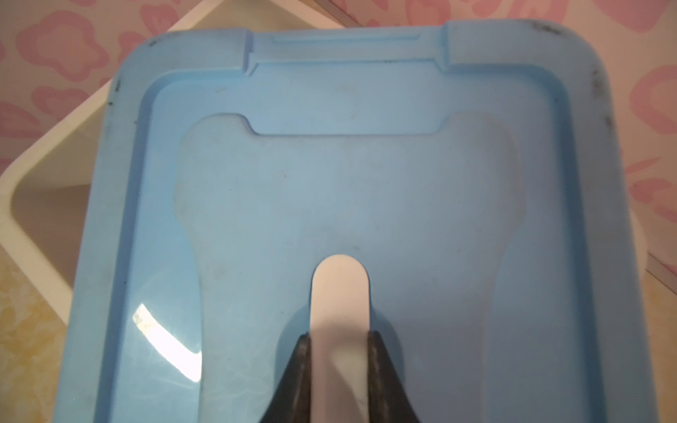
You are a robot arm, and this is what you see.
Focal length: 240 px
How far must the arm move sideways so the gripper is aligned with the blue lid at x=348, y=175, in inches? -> 0.3 inches to the right
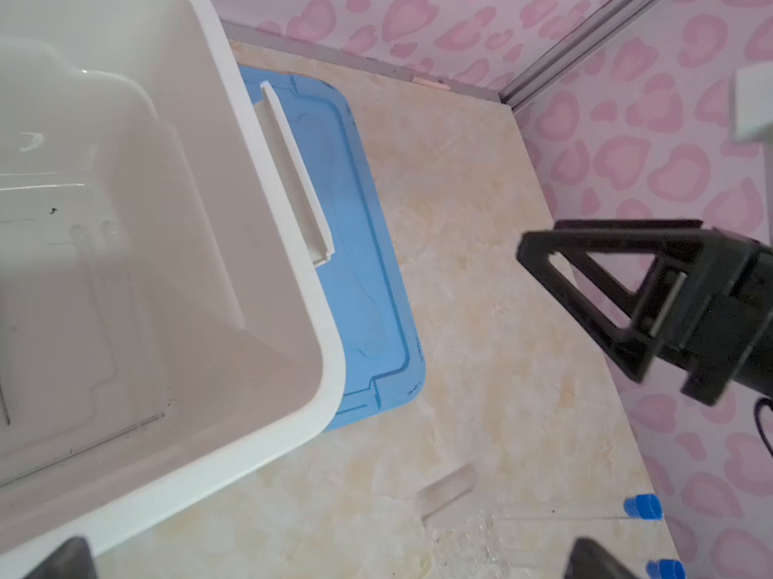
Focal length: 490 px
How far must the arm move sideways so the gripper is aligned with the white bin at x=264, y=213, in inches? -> 1.1 inches to the left
